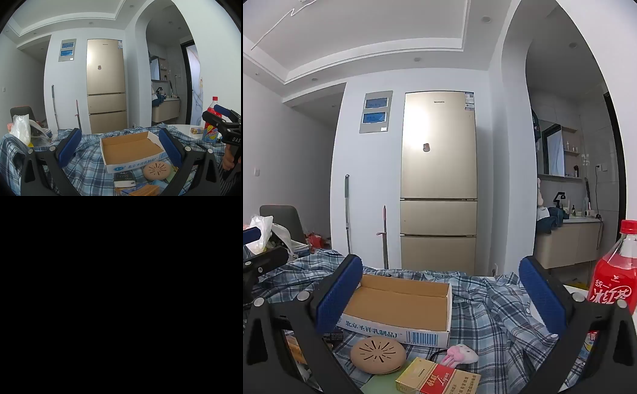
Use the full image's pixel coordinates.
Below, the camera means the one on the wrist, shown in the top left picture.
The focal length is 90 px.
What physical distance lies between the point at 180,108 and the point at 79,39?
8.568ft

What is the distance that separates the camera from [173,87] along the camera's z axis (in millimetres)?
2089

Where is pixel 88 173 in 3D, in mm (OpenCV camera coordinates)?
(-97, 217, 204)

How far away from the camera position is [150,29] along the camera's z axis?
1.462m

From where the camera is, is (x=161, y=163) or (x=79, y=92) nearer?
(x=161, y=163)

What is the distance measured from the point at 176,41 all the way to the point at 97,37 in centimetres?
193.7

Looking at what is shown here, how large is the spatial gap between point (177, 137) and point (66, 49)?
6.785 ft

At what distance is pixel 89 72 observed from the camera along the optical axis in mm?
1115

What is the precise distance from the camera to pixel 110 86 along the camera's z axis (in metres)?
1.212

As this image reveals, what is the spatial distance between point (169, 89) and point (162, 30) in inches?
58.70

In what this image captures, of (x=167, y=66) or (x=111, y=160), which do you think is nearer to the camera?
(x=111, y=160)

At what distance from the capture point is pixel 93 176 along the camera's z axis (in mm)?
197

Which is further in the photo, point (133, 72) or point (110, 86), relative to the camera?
point (133, 72)

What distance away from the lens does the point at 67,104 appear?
4.900ft

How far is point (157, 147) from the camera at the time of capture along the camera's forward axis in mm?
338

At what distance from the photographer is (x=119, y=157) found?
0.974 ft

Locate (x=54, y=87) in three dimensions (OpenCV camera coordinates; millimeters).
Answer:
(-1240, -273, 1389)
